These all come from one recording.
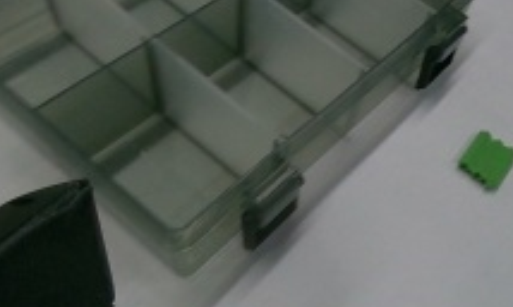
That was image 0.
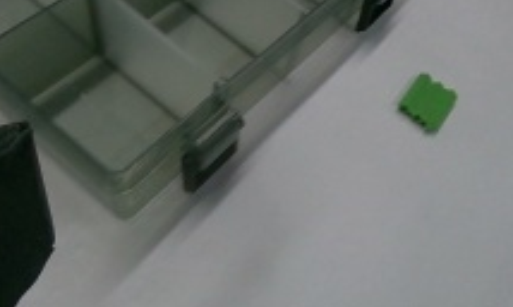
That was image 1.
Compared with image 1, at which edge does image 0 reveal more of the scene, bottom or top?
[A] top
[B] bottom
A
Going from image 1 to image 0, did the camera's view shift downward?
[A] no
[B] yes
A
